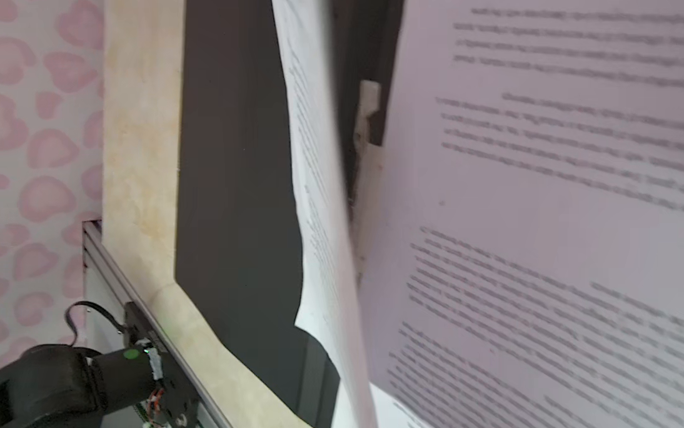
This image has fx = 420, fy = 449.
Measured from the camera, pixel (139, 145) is 0.519 m away.
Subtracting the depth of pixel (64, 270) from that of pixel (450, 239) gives -0.530 m.
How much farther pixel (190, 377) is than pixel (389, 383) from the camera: 0.223 m.
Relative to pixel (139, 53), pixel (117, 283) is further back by 0.141 m.
